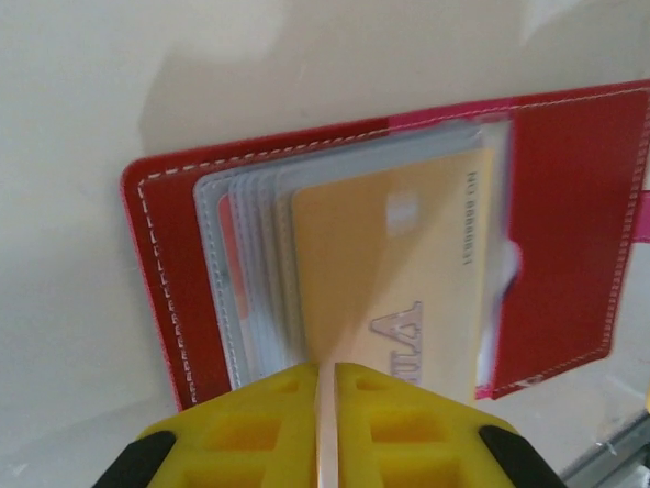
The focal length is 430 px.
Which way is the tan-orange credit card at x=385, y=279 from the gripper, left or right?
Right.
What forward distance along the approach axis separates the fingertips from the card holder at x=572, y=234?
0.061 m.
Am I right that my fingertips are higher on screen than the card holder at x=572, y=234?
No.
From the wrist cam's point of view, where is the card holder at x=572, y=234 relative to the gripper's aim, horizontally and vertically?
Right: 0.084 m and up: 0.006 m.
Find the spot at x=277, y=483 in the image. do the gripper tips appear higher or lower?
Higher.
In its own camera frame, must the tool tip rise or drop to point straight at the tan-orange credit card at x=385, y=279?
Up.
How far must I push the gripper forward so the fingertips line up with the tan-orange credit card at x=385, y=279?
0.015 m.
